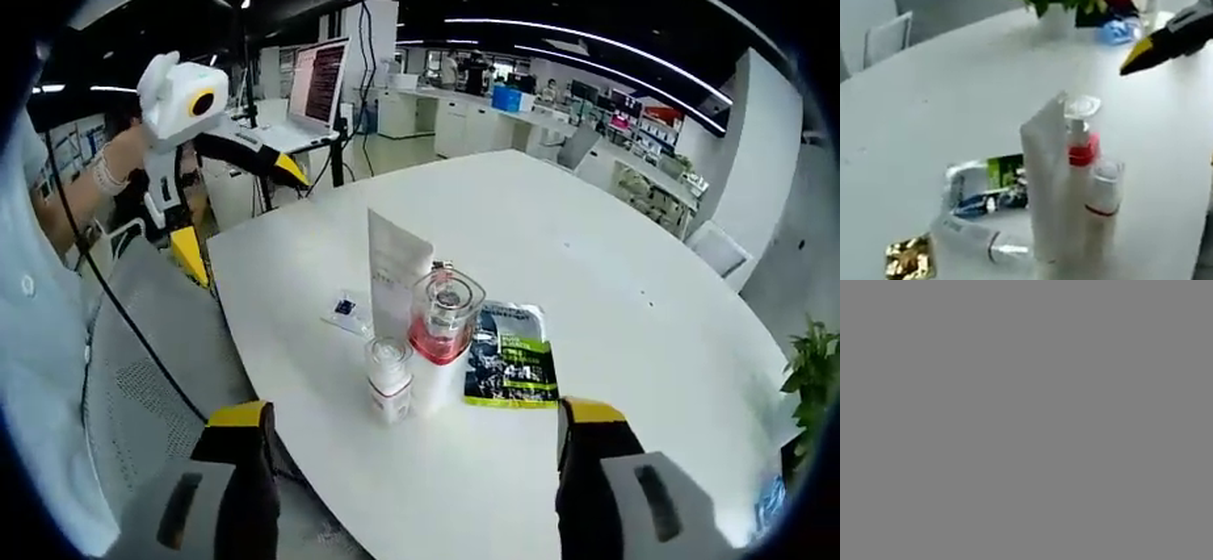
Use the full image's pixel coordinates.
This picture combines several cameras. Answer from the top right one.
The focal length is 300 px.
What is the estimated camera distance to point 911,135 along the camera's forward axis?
54.3cm

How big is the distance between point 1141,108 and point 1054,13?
1.897ft

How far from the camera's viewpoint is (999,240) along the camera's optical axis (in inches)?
11.62

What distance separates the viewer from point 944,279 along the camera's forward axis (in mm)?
287

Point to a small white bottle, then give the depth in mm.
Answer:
(1103,188), 232 mm

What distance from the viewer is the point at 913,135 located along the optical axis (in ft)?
1.779

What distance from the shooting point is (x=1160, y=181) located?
383 millimetres

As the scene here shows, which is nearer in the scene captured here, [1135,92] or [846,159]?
[846,159]

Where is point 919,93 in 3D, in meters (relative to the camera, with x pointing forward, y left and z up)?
(0.712, 0.269, 0.122)

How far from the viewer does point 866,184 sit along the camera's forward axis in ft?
1.422

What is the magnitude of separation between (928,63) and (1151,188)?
817 millimetres

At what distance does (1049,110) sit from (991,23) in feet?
4.381

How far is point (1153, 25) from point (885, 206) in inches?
43.66

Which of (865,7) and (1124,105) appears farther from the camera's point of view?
(865,7)

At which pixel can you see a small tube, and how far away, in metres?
(979, 244), 0.297 metres

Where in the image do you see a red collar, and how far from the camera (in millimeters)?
(1081, 149), 243 millimeters

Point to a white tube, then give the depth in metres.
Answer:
(1045, 178), 0.201 metres

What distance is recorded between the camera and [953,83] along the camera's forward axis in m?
0.744

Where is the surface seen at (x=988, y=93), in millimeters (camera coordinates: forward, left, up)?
(657, 85, 104)

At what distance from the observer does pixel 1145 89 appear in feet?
2.071

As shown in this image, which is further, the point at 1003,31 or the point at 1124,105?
the point at 1003,31

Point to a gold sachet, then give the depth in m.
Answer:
[908,258], 0.311 m

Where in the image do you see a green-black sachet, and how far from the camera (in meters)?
[986, 181], 0.407 meters
